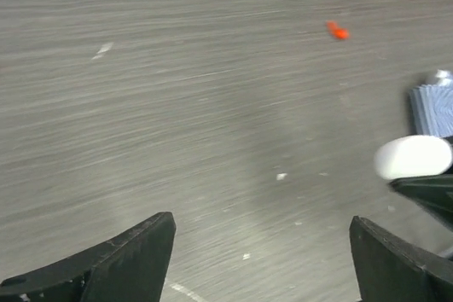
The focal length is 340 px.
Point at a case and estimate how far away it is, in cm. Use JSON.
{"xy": [413, 159], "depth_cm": 22.1}
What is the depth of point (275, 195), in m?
0.412
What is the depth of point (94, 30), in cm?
34.4
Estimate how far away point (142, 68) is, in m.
0.361
